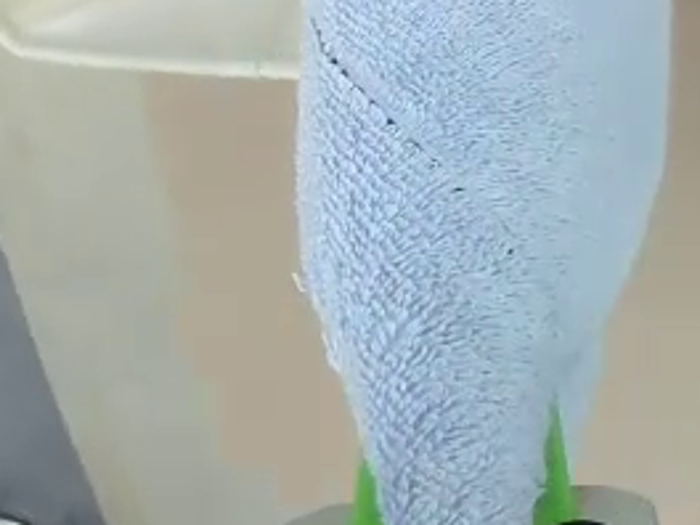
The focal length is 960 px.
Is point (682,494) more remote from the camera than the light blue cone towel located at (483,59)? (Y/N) Y.
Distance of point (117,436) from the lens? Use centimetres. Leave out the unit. 229.6
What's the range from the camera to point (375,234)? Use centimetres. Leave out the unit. 13.1
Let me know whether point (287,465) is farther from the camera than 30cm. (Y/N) Y.
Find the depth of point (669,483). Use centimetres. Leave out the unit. 62.8
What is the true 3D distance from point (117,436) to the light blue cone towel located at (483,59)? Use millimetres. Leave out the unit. 2286
